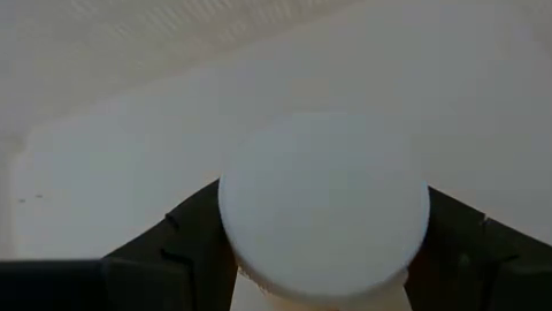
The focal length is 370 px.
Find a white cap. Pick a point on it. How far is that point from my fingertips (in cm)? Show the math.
Where the fingertips would meet: pixel (311, 186), depth ~ 10.9 cm
White cap: pixel (326, 196), depth ~ 7.7 cm
Forward = object depth - fingertip depth = 7.7 - 10.9 = -3.2 cm
Right of the fingertips ~ 0.0 cm
Down from the fingertips ~ -0.3 cm
Distance = sqrt(forward**2 + right**2 + down**2) = sqrt((-3.2)**2 + 0.0**2 + (-0.3)**2) = 3.2 cm
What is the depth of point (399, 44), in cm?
16.9
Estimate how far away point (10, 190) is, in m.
0.198
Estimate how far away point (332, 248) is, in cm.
7.3
